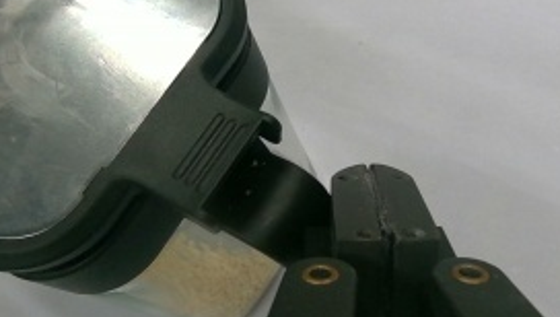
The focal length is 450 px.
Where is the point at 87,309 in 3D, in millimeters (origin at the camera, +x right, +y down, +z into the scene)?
(-73, 58, 177)

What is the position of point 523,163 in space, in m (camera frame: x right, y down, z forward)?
(0.086, 0.002, 0.149)

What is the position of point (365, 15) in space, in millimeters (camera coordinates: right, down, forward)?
(40, -66, 207)

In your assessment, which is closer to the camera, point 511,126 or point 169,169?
point 169,169

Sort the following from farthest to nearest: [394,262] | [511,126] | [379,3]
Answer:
[379,3], [511,126], [394,262]

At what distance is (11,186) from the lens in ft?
0.330

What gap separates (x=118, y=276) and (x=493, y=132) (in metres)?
0.133

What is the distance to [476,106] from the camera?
0.166m

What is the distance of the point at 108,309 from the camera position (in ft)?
0.573

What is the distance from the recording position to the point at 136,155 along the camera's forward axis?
0.312ft

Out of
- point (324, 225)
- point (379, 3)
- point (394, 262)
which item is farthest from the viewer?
point (379, 3)

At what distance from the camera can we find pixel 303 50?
0.682 ft

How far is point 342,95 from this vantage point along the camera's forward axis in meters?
0.188

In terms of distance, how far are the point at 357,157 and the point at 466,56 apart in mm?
63

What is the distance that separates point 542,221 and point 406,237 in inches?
3.53

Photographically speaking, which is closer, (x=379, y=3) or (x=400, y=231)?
(x=400, y=231)

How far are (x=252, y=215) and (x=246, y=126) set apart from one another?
19 millimetres

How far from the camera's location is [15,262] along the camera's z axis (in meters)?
0.091

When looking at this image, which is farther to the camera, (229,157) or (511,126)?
(511,126)

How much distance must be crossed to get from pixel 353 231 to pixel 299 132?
10.9 centimetres

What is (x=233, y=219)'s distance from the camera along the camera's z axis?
0.279 ft

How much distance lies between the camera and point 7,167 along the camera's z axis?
0.339 feet
